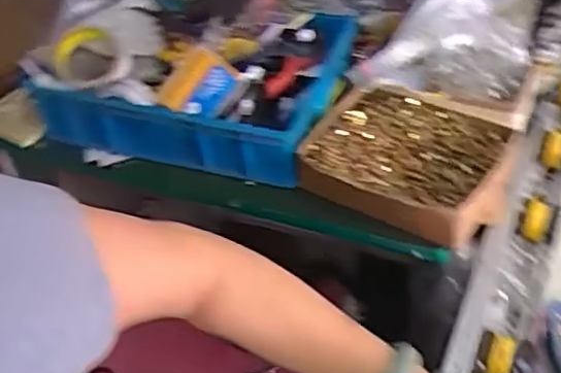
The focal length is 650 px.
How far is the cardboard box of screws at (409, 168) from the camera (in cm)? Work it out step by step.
Edges: (302, 141), (505, 195)
Actual span ≈ 25.0 cm
Apparent span = √((505 − 302)² + (195 − 141)²) = 210 px
Depth = focal length × actual span ÷ apparent span = 650 × 25.0 ÷ 210 = 77.4 cm
